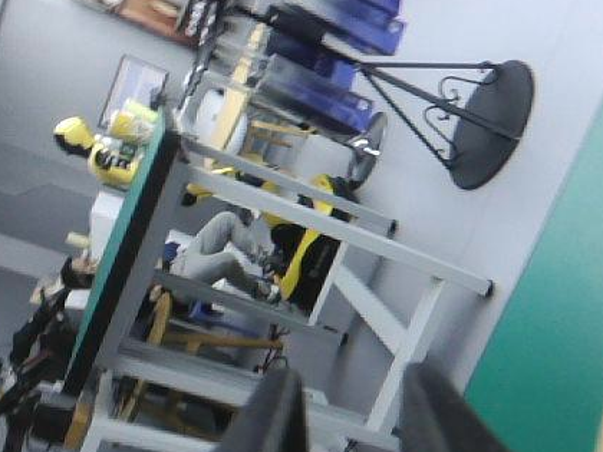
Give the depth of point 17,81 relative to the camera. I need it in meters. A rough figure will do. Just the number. 5.3
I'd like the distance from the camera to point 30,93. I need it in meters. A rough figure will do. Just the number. 5.3
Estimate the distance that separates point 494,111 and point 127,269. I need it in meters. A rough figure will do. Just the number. 1.6
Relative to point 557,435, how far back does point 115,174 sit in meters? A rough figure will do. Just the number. 3.3
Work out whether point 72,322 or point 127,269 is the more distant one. point 72,322
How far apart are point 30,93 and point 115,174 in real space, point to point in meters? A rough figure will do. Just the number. 1.9
